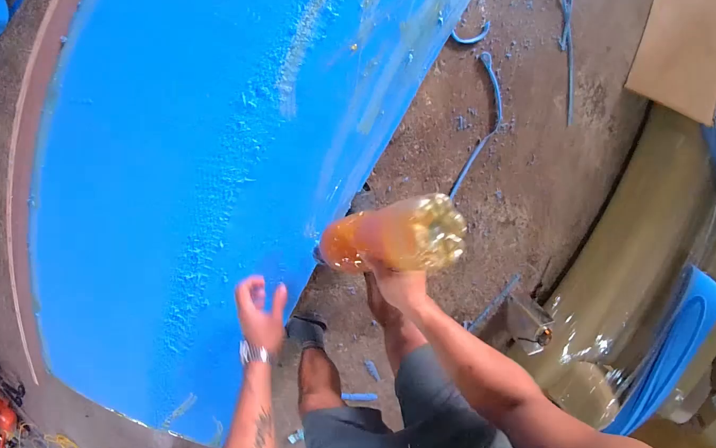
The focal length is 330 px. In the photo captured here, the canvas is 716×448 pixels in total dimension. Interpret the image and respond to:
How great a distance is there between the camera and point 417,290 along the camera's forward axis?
1.411 ft

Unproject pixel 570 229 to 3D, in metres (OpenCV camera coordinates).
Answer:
(0.900, 0.044, 1.174)

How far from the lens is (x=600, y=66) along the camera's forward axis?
35.80 inches

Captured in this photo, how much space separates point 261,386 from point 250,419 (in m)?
0.055

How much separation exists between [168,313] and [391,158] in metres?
0.698

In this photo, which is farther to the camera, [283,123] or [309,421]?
[309,421]

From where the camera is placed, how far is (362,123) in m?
0.499

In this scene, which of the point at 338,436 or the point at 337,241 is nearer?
the point at 337,241

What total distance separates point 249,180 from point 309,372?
55.7 centimetres

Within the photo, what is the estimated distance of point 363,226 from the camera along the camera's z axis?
0.403 m

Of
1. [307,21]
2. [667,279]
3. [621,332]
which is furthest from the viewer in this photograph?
[621,332]

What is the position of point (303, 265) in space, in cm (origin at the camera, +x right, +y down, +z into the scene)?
(-9.7, 7.5, 57.7)

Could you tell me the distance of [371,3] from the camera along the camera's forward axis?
42.2 centimetres

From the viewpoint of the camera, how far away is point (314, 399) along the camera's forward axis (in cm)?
68.8

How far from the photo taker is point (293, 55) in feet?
1.417

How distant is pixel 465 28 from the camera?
794 mm

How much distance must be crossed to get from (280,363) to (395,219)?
101.9 centimetres

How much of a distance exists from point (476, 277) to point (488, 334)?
1.180ft

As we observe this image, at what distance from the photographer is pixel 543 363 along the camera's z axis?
46.88 inches

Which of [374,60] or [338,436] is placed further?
[338,436]

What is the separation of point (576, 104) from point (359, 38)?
983 mm

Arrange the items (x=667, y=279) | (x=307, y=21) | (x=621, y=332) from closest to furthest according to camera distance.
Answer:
(x=307, y=21)
(x=667, y=279)
(x=621, y=332)

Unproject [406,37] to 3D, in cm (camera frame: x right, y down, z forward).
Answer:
(7.6, -29.4, 45.3)
